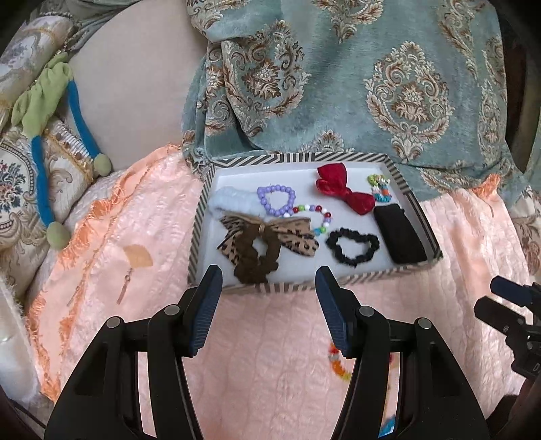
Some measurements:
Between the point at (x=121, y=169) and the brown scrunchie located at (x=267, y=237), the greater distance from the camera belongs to the point at (x=121, y=169).
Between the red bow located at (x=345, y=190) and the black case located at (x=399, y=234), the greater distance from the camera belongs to the red bow.
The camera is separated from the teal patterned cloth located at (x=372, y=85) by 297 mm.
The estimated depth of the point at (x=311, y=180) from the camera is 351 mm.
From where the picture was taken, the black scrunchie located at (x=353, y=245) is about 268 mm away.
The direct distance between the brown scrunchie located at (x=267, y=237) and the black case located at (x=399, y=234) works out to 181 mm.
